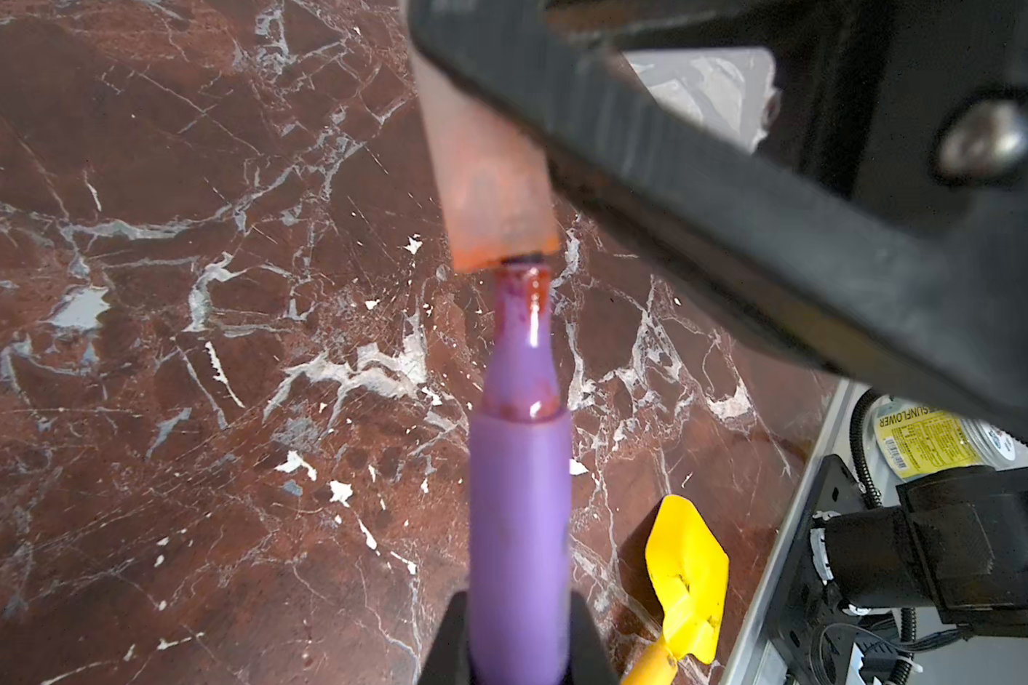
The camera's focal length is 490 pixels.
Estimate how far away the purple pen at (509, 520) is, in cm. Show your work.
Physical span ≈ 1.3 cm
Edges: (470, 520), (568, 521)
Span in the image = sqrt((568 - 470)^2 + (521 - 520)^2) = 98 px
Distance from the camera = focal length * physical span / span in the image = 490 * 1.3 / 98 = 6.5 cm
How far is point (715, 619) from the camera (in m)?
0.277
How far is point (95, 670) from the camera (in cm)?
16.2
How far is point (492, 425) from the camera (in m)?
0.065
